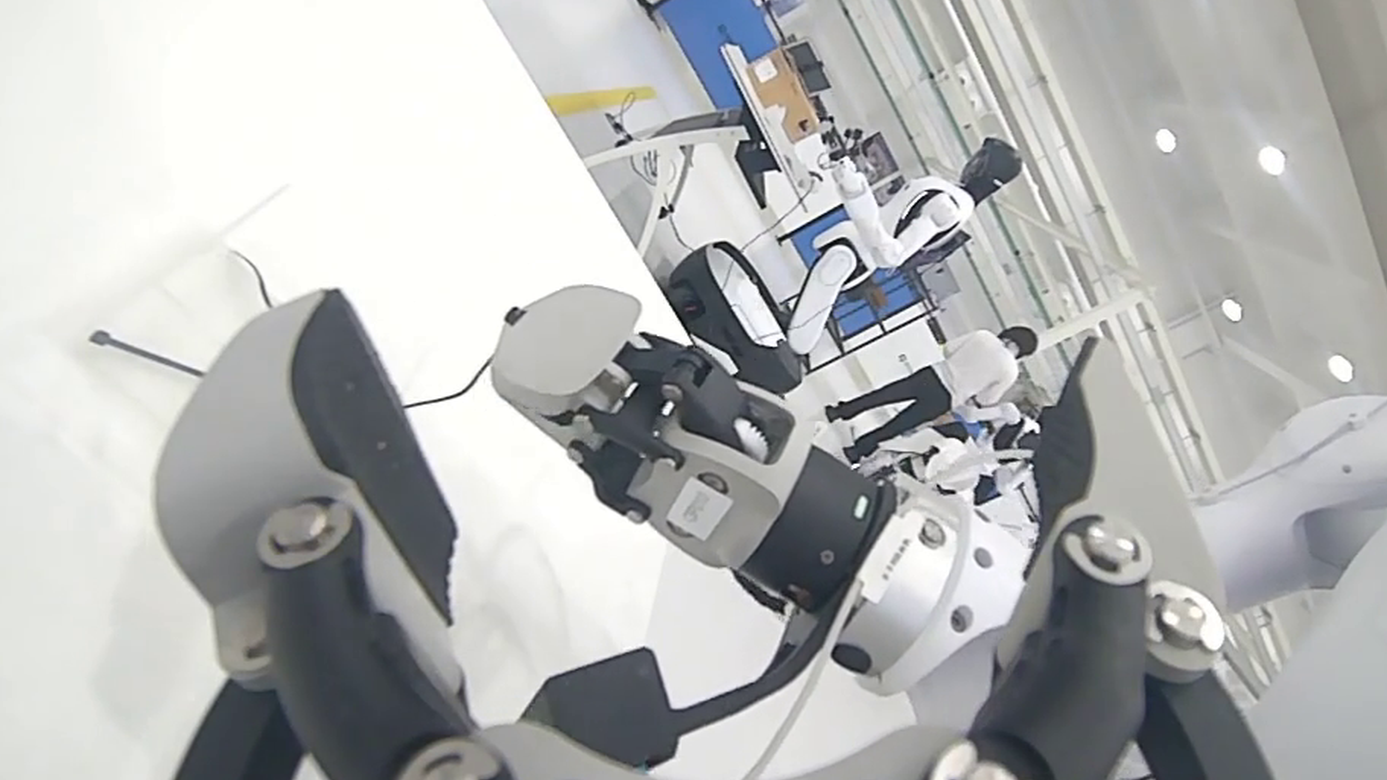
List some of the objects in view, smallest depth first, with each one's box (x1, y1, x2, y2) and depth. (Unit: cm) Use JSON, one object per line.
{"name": "brown cardboard box", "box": [748, 49, 818, 143], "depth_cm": 266.8}
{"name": "white humanoid robot", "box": [668, 138, 1022, 394], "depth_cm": 275.3}

